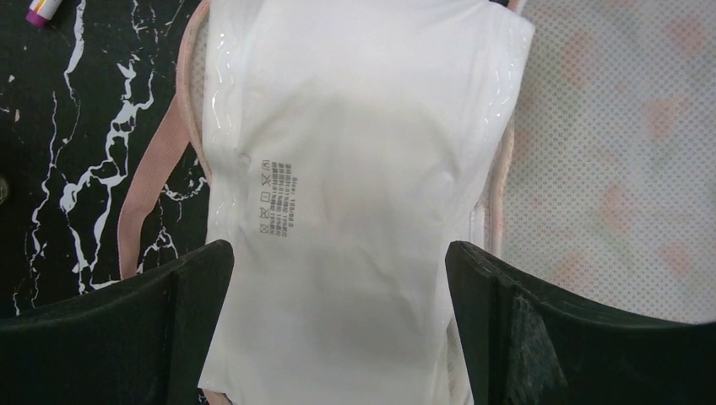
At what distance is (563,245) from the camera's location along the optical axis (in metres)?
0.217

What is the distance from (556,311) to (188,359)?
3.93 inches

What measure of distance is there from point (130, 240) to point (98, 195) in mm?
37

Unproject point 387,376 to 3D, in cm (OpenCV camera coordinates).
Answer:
(1.6, 9.1, 19.5)

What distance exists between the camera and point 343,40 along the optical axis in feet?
0.545

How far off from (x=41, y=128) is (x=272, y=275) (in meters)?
0.192

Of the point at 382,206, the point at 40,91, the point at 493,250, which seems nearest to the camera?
the point at 382,206

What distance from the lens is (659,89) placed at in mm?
205

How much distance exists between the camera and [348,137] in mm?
174

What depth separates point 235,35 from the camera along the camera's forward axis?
17.9cm

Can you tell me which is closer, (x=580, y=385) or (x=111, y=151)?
(x=580, y=385)

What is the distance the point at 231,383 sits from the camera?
21.0 centimetres

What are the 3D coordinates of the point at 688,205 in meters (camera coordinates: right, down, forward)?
(0.192, 0.000, 0.210)

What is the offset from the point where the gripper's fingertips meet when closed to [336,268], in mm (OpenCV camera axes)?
(-3, 15, 42)

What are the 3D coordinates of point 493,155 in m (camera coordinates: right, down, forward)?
(0.069, -0.026, 0.188)

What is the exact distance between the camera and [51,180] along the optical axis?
24.5 centimetres

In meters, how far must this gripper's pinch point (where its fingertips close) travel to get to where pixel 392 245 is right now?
0.043

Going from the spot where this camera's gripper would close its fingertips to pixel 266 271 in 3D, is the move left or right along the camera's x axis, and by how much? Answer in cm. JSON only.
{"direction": "left", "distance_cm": 4.2}

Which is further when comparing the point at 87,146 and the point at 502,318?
the point at 87,146

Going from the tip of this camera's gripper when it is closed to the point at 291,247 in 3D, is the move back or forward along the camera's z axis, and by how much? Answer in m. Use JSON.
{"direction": "forward", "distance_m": 0.043}

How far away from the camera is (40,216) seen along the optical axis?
249 millimetres

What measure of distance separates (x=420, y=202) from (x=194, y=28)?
14.5cm

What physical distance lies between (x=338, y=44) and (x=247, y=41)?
47 millimetres

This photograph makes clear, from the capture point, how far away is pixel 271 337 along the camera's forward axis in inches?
8.04

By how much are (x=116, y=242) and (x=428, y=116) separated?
0.724 ft

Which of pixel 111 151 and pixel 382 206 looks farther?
pixel 111 151

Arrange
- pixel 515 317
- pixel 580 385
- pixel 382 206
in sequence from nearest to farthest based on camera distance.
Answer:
pixel 580 385, pixel 515 317, pixel 382 206
